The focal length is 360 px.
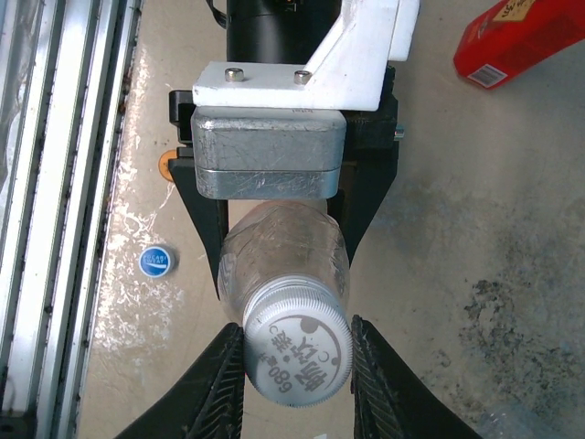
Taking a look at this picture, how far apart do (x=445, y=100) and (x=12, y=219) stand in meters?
0.44

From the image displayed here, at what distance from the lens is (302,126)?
0.317ft

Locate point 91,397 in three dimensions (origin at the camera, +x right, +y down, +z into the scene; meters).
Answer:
(-0.190, 0.170, 0.335)

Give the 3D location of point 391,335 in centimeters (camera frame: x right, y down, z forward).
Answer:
(10.2, 12.2, 36.9)

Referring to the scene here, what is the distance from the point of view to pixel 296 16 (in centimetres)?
15.9

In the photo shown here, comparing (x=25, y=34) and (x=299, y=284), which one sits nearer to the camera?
(x=299, y=284)

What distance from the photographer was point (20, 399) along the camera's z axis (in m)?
0.33

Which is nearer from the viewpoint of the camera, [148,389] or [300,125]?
[300,125]

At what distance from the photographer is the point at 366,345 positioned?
0.08 m

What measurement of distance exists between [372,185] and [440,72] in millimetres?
280

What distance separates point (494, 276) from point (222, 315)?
0.29 metres

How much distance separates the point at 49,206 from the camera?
0.33 meters

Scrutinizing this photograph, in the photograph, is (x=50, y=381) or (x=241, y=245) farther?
(x=50, y=381)

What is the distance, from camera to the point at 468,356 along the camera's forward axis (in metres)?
0.38

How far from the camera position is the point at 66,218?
334 mm

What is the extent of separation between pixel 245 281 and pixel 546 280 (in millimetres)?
390

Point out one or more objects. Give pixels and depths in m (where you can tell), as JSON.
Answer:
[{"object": "clear bottle", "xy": [284, 251]}, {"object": "white cap", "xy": [297, 351], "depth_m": 0.095}]

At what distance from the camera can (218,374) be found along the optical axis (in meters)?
0.07
